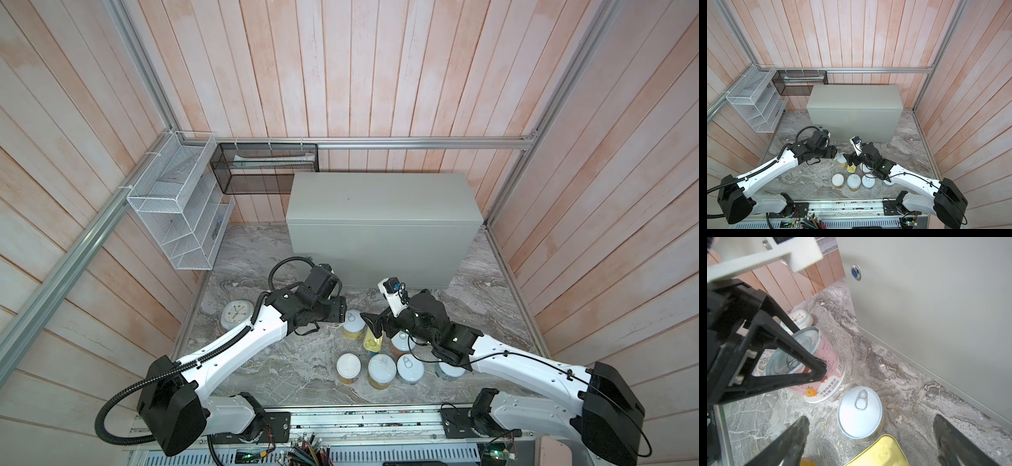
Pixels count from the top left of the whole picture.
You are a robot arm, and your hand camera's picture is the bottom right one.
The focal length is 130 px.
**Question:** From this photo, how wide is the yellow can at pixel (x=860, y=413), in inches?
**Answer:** 2.9in

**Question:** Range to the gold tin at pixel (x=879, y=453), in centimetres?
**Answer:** 18.2cm

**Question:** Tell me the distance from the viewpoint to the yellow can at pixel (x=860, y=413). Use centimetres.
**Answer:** 20.6cm

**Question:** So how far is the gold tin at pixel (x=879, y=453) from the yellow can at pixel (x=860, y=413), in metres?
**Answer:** 0.056m

